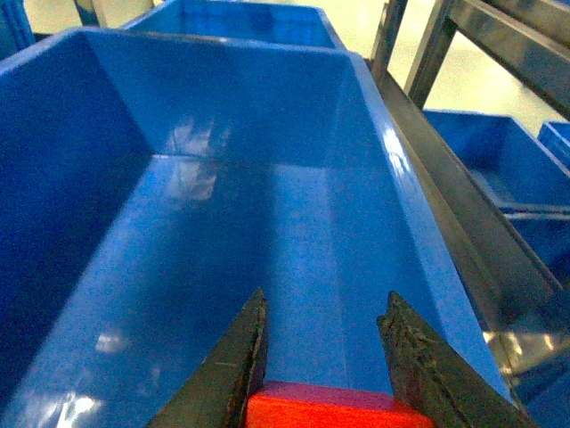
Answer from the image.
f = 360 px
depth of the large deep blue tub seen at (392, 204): 23.6 cm
